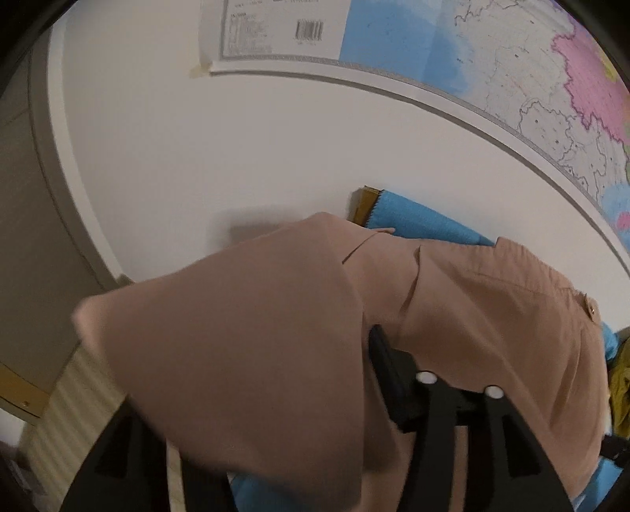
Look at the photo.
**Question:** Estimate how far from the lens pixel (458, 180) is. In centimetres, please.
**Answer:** ~18.8 cm

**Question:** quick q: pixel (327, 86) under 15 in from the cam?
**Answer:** yes

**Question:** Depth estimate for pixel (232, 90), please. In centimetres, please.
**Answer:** ~19.6 cm

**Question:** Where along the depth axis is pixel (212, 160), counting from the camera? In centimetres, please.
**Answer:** ~27.9 cm

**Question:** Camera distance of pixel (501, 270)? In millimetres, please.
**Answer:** ~152 mm

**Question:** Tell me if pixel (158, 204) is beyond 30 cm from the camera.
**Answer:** yes

